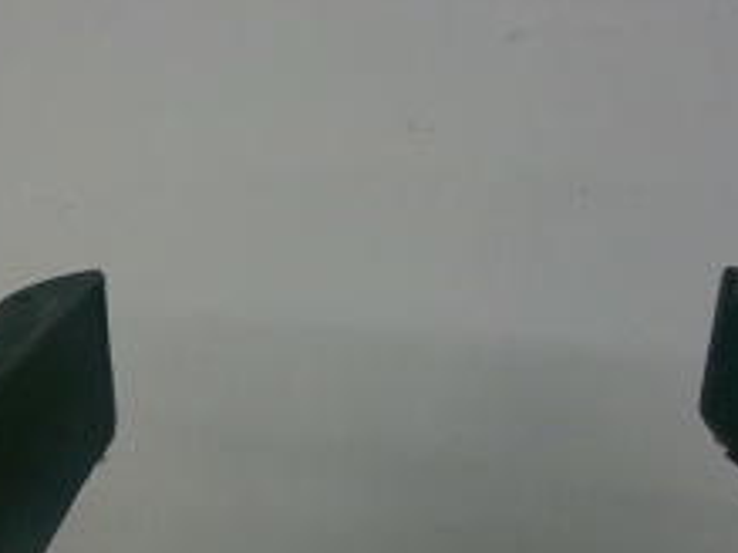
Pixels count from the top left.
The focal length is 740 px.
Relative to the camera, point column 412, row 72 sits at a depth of 23.0 cm.
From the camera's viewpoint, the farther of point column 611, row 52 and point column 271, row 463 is point column 611, row 52.
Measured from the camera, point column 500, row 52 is 23.2 cm away.
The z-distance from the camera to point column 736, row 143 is 20.3 cm.
